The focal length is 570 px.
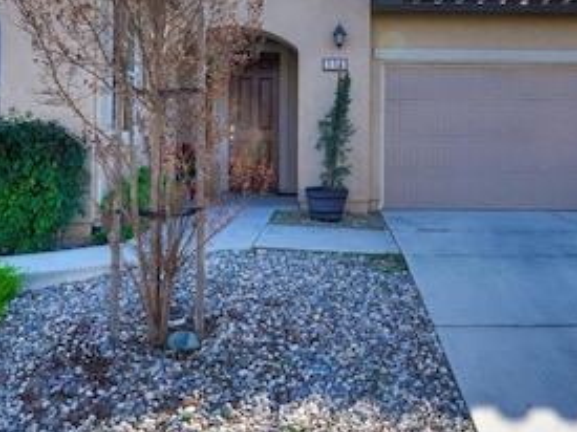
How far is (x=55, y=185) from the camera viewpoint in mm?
6557

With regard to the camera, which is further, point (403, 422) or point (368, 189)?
point (368, 189)

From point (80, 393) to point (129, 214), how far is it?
3.37 ft

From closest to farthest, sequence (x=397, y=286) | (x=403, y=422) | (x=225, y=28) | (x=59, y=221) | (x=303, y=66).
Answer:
(x=403, y=422) → (x=225, y=28) → (x=397, y=286) → (x=59, y=221) → (x=303, y=66)

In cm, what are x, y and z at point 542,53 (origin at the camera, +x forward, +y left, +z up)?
(837, -395, 254)

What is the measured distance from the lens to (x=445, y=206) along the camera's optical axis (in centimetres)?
891

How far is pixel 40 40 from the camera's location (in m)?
3.48

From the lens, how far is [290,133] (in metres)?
10.1

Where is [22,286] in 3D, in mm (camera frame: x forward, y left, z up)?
(5268, 2282, -563)

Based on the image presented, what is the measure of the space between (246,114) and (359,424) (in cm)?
770

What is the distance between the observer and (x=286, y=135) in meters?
10.2

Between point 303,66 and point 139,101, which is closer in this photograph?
point 139,101

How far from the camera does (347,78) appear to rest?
26.9 ft

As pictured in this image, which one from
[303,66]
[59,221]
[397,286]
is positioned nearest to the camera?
[397,286]

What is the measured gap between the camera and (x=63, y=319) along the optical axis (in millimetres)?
4377

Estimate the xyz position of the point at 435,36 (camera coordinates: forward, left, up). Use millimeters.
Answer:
(8442, -2281, 2800)

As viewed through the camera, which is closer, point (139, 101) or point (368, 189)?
point (139, 101)

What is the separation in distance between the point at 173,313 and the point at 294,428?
5.03 ft

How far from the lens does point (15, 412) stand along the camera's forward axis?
11.0 ft

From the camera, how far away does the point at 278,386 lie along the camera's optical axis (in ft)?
11.4

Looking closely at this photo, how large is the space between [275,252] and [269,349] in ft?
7.53

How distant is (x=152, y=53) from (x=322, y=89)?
5288 mm

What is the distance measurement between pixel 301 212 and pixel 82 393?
210 inches
